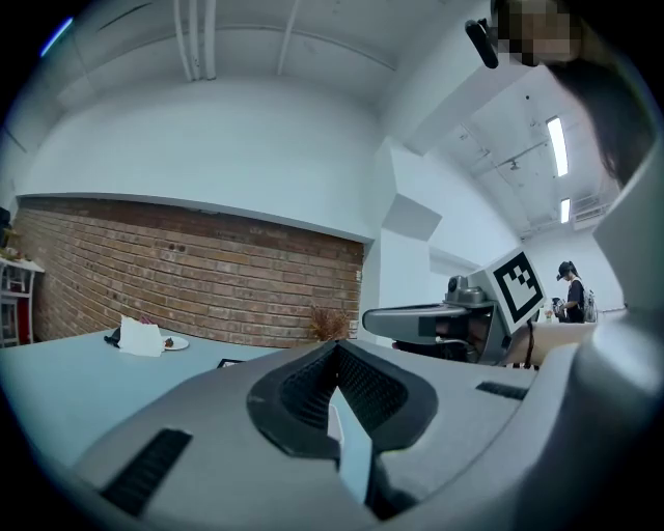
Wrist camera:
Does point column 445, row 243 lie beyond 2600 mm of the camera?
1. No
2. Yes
1
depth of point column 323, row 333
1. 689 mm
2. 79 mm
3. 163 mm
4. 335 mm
1
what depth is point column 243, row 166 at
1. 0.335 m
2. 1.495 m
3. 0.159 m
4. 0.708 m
4
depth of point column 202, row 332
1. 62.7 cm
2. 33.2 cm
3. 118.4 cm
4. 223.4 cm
1
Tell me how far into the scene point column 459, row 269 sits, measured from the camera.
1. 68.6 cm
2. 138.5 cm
2
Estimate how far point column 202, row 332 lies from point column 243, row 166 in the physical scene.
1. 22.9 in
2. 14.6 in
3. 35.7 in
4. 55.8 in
3
